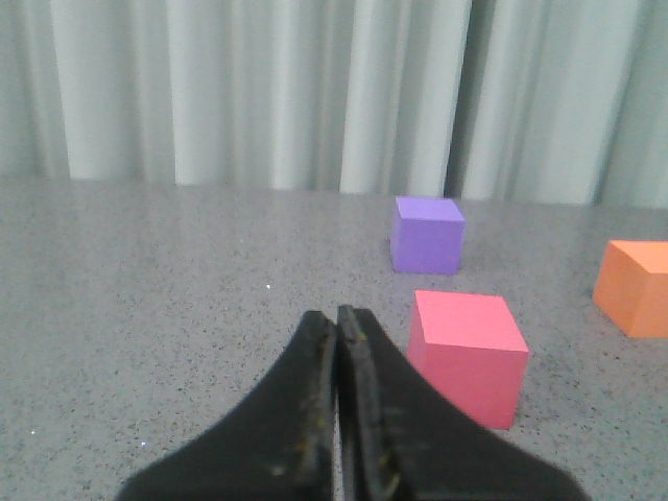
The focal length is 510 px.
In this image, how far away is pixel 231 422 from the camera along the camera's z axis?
0.236 ft

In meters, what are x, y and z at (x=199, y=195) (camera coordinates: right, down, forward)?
(-0.178, -0.042, 0.677)

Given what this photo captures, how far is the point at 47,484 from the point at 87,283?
217 millimetres

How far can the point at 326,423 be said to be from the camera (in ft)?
0.253

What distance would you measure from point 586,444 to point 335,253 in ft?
0.954

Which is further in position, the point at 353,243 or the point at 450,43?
the point at 450,43

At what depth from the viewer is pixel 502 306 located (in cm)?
33.9

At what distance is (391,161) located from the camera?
733 mm

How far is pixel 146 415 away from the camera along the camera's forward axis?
31.5 cm

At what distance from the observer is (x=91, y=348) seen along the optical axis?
1.223 ft

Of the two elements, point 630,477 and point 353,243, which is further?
point 353,243

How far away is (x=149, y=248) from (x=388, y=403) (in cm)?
48.9

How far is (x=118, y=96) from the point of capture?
69.3 cm

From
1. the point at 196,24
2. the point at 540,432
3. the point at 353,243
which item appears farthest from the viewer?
the point at 196,24

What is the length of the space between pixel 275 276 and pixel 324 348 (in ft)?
1.280

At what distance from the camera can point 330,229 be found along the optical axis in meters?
0.597

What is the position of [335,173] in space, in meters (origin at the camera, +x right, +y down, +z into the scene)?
(0.001, -0.077, 0.736)

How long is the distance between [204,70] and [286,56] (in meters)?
0.112

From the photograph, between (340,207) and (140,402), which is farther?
(340,207)

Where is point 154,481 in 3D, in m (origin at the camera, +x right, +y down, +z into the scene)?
(-0.019, 0.027, 0.055)

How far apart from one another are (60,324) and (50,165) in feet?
1.364

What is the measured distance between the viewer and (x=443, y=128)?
694 mm

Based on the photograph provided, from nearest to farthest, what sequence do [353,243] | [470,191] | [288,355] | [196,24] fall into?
1. [288,355]
2. [353,243]
3. [196,24]
4. [470,191]
